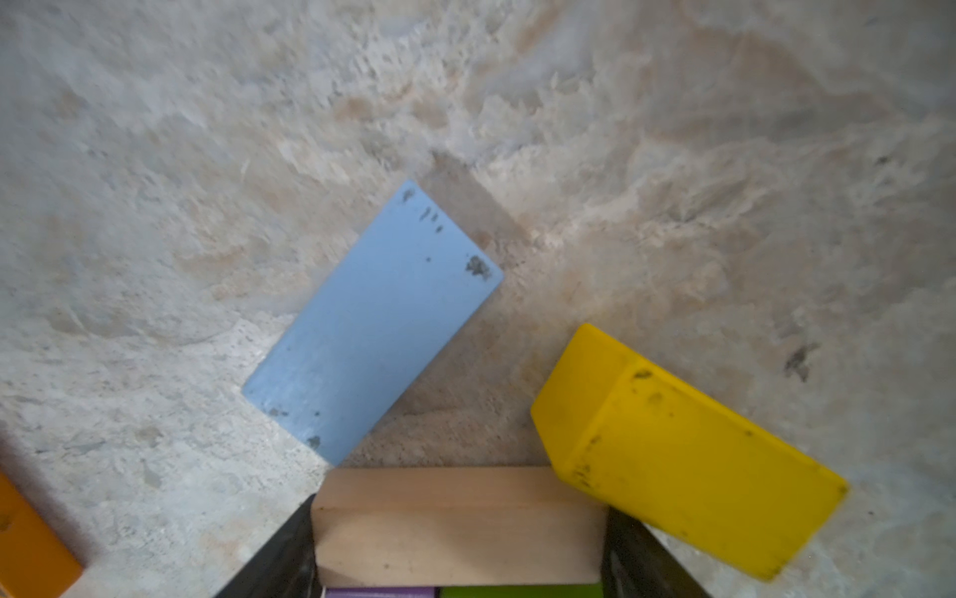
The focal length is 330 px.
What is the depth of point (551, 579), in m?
0.090
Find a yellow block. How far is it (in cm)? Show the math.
Pixel: (645, 443)
Endpoints: (645, 521), (717, 403)
Size in pixels = sqrt((717 - 645)**2 + (521 - 403)**2) = 138 px
Real size ~ 2.8 cm
Distance from the camera = focal length * real size / size in pixels = 330 * 2.8 / 138 = 6.7 cm
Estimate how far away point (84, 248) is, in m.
0.084
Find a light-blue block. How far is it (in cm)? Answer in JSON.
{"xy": [413, 279], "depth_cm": 7.3}
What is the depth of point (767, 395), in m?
0.098
